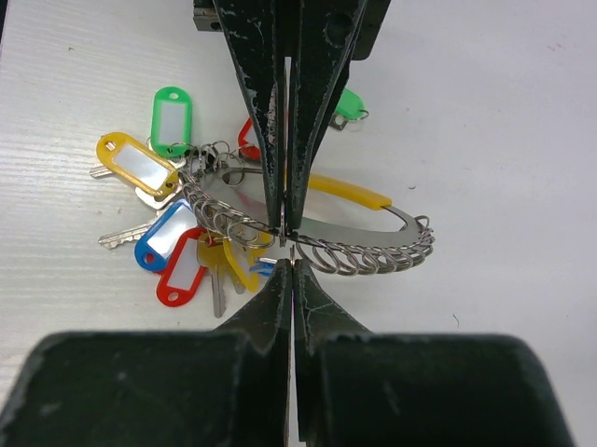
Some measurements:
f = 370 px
Which direction, right or left in the image, do you nudge the green-tagged key at column 351, row 109 to move it farther from the green tag at column 173, row 104?
A) right
B) left
=> A)
If the robot must leave behind whichever item appears nearer the top of the photo, which of the red tag at column 179, row 283 or the green-tagged key at column 351, row 109 does it take?
A) the red tag
B) the green-tagged key
=> A)
A hand sweeping in sideways from the left side of the frame would come level with which one first, the green tag at column 173, row 104 or the green-tagged key at column 351, row 109?
A) the green tag
B) the green-tagged key
=> A)
Suppose the yellow tag at column 121, row 153 moved straight down the image without any sideways drift. Would it end up in the left half of the frame?
A) no
B) yes
=> B)
If your eyes travel down the frame, which of the red tag at column 179, row 283 or the green-tagged key at column 351, row 109 is the final one they meet?
A) the green-tagged key
B) the red tag
=> B)
Splitting the photo down the middle, which half would be safe to throw away if the blue tag at column 154, row 249 is needed, left or right?
A) right
B) left
=> A)
